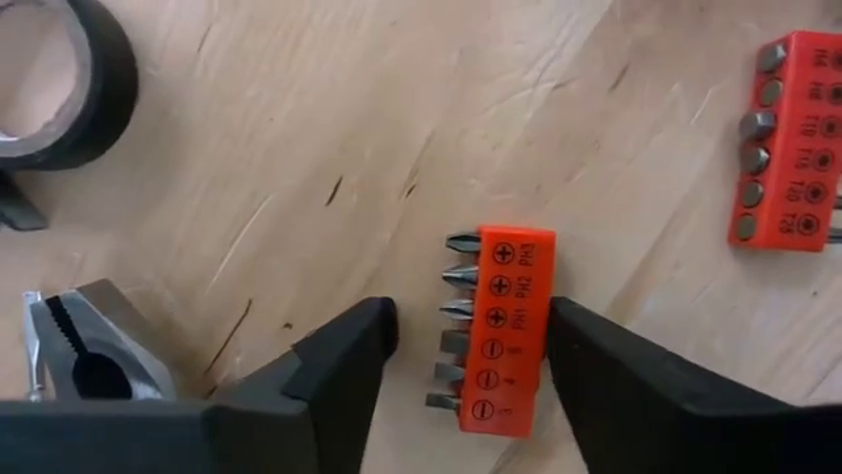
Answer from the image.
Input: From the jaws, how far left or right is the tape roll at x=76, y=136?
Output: 3.2 in left
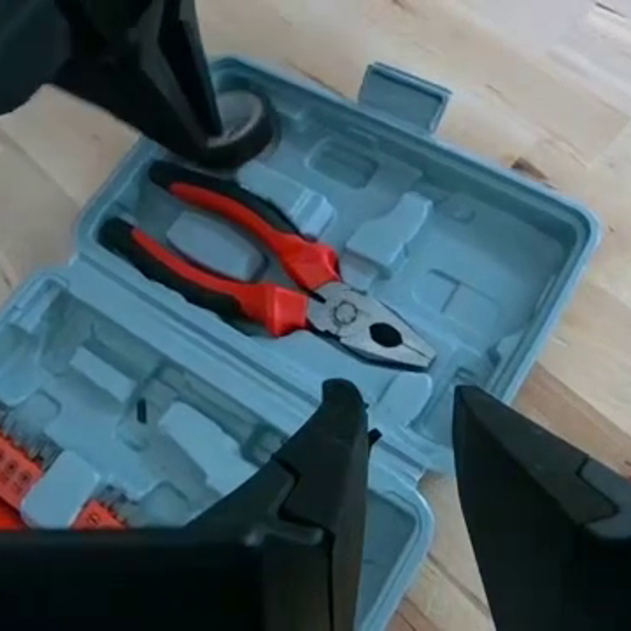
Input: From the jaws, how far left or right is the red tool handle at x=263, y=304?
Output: 2.0 in left
